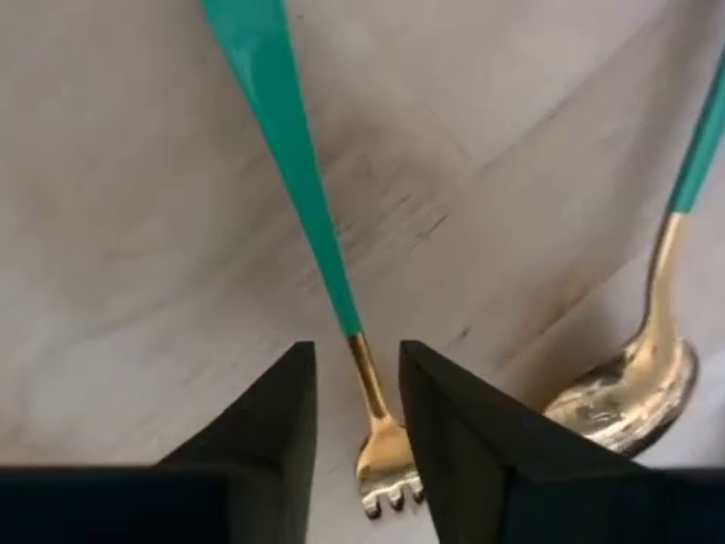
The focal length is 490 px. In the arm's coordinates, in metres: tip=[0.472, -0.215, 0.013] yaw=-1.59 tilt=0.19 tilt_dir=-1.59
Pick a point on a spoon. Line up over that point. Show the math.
Spoon: at (666, 302)
Where the gripper would land: (339, 336)
Gap right in the image ≈ 0.085 m
Gap up in the image ≈ 0.005 m
Image right, in the arm's axes = (cos(yaw), sin(yaw)) = (cos(-1.59), sin(-1.59)) = (-0.019, -1.000)
Image up, in the arm's axes = (-sin(yaw), cos(yaw)) = (1.000, -0.019)
Move = gap right × image right + gap up × image up = 0.085 × (-0.019, -1.000) + 0.005 × (1.000, -0.019) = (0.003, -0.085) m
Target = tip + move = (0.472, -0.215) + (0.003, -0.085) = (0.475, -0.300) m
Length of the move = √(0.003² + (-0.085)²) = 0.085 m
Lined up already (within 0.02 m)? 0.085 ≥ 0.02, so no
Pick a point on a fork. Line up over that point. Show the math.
Fork: at (330, 268)
Where the gripper would land: (339, 336)
Gap right in the image ≈ -0.004 m
Gap up in the image ≈ 0.020 m
Image right, in the arm's axes = (cos(yaw), sin(yaw)) = (cos(-1.59), sin(-1.59)) = (-0.019, -1.000)
Image up, in the arm's axes = (-sin(yaw), cos(yaw)) = (1.000, -0.019)
Move = gap right × image right + gap up × image up = -0.004 × (-0.019, -1.000) + 0.020 × (1.000, -0.019) = (0.020, 0.004) m
Target = tip + move = (0.472, -0.215) + (0.020, 0.004) = (0.492, -0.211) m
Length of the move = √(0.020² + 0.004²) = 0.02040 m
Lined up already (within 0.02 m)? 0.02040 ≥ 0.02, so no
